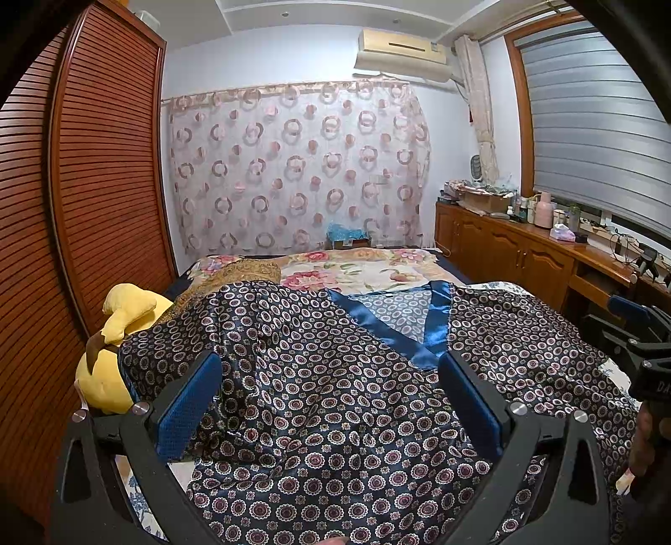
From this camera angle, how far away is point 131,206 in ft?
2.71

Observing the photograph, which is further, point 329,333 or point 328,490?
point 329,333

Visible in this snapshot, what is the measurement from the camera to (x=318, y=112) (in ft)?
5.92

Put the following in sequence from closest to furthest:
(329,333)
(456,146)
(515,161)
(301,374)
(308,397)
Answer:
(308,397)
(301,374)
(329,333)
(515,161)
(456,146)

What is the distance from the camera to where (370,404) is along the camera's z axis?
0.25 m

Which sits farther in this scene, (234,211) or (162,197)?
(234,211)

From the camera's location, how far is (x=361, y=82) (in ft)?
5.65

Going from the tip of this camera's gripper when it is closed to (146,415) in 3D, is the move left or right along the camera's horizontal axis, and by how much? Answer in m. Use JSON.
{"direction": "left", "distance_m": 0.056}

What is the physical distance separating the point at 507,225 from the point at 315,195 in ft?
4.90

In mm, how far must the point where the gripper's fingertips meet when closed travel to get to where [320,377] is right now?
175

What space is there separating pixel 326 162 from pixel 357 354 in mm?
1977

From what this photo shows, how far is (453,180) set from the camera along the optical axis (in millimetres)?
2147

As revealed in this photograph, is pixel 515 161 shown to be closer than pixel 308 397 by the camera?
No

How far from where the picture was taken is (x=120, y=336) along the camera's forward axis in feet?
1.42

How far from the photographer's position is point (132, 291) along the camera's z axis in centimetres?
52.5

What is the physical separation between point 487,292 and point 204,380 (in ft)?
1.66

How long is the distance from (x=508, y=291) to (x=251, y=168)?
6.605ft

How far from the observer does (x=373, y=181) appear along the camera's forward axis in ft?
6.81

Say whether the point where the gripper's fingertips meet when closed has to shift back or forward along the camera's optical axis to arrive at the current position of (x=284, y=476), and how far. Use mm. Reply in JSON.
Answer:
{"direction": "forward", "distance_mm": 25}

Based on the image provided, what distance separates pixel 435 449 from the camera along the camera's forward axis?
18.3cm

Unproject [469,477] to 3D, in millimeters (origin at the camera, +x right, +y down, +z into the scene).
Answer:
(117, 162, 146)

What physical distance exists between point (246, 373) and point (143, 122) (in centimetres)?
126.2

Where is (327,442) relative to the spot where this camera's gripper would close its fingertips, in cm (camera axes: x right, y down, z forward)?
(-0.1, 10.1, 6.1)

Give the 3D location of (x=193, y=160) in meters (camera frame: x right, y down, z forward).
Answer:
(-1.141, -1.034, 1.801)

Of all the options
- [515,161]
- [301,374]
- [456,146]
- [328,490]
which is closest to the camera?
[328,490]

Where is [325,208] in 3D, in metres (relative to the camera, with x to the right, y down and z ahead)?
(-0.026, -0.622, 2.120)

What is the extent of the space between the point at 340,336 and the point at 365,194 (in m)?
1.96
